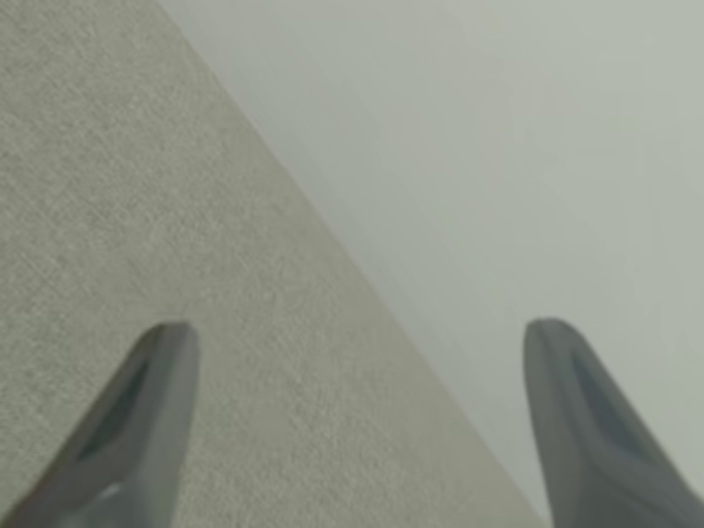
camera to point (481,129) distance pls
[inches] Answer in a sentence. Point (481,129) sits 24.9 in from the camera.
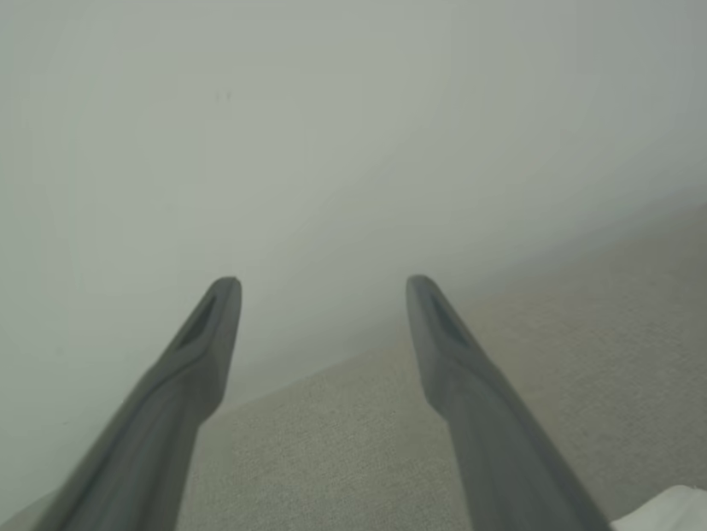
camera to point (187,355) distance pls
[inches] Answer in a sentence. Point (187,355) sits 3.1 in from the camera.
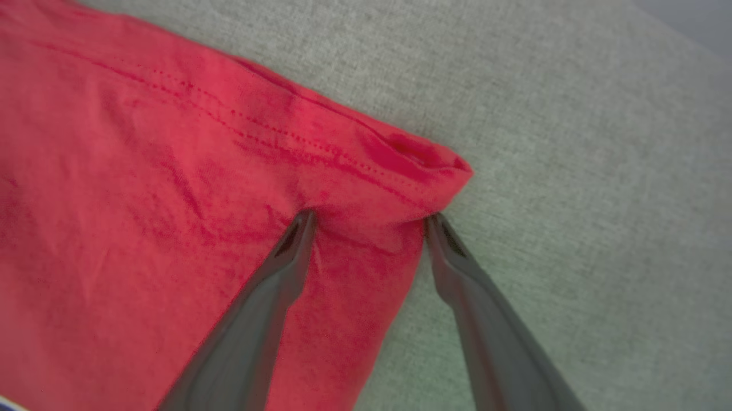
camera to point (432,48) distance pls
[inches] Answer in a sentence. Point (432,48) sits 4.1 in from the camera.
